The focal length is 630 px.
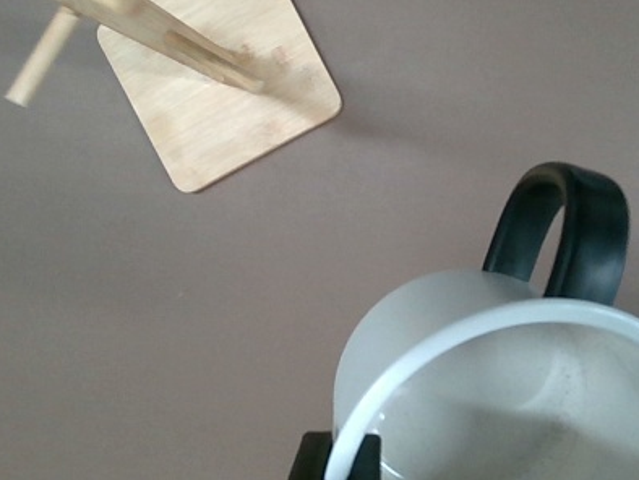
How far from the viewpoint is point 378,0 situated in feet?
1.705

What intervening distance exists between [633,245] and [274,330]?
1.030 ft

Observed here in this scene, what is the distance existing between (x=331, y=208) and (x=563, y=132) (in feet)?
0.667

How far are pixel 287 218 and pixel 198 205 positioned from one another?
0.261 ft

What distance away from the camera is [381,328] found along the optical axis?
0.147m

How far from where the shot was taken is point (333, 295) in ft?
1.793

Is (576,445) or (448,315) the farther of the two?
(576,445)

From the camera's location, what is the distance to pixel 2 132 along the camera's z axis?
0.586 metres

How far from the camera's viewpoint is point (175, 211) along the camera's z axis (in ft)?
1.851

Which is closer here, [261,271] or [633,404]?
[633,404]

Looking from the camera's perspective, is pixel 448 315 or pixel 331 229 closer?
pixel 448 315

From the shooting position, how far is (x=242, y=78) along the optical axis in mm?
512

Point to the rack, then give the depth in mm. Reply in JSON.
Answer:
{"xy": [180, 38], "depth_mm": 381}

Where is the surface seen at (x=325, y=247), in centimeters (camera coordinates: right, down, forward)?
(0.6, 0.6, 54.4)

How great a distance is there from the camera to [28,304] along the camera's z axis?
59.5 cm

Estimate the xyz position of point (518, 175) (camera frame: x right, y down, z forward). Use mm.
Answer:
(166, -53, 511)

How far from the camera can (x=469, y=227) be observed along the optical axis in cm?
52.2

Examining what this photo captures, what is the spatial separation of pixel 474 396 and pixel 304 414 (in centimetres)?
38.8
